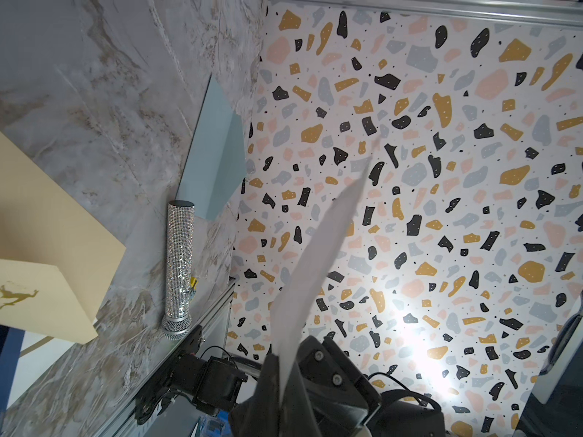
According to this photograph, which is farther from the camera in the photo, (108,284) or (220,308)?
(220,308)

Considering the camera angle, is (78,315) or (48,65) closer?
(48,65)

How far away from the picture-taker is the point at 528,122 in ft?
1.932

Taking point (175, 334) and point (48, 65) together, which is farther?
point (175, 334)

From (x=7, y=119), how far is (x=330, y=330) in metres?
0.796

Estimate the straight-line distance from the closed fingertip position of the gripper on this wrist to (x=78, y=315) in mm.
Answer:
233

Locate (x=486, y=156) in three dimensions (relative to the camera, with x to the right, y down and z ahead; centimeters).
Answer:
(47.1, -13.9, 61.7)

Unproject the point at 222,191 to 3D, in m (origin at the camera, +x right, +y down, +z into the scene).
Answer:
(-0.152, -0.054, 0.528)

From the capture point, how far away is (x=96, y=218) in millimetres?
259

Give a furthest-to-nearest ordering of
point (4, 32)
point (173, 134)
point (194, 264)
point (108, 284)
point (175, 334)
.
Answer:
point (194, 264) → point (175, 334) → point (173, 134) → point (108, 284) → point (4, 32)

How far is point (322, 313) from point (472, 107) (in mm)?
635

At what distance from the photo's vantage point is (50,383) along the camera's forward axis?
0.245m

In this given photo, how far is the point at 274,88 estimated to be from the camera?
0.640 meters

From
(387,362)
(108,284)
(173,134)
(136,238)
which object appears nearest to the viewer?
(108,284)

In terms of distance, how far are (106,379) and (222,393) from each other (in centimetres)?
20.5

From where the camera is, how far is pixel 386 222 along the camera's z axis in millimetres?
683

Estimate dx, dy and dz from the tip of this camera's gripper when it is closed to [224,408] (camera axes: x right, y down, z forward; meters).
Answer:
(-0.121, 0.277, 0.346)

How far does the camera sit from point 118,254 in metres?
0.296

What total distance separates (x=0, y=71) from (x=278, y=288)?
2.261ft

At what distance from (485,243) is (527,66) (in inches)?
15.06

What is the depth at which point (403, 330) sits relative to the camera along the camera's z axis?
0.743 metres

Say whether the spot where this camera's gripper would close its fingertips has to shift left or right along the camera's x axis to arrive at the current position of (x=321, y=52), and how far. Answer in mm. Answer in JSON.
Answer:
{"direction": "right", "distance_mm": 75}

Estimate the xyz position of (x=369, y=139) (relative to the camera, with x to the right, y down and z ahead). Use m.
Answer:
(0.197, -0.187, 0.641)

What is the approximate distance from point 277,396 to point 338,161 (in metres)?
0.633

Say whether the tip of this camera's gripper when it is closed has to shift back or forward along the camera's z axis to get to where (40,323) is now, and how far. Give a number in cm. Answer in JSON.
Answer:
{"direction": "forward", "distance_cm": 10.3}

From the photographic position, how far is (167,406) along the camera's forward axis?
1.654 feet

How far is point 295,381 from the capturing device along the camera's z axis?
7.5cm
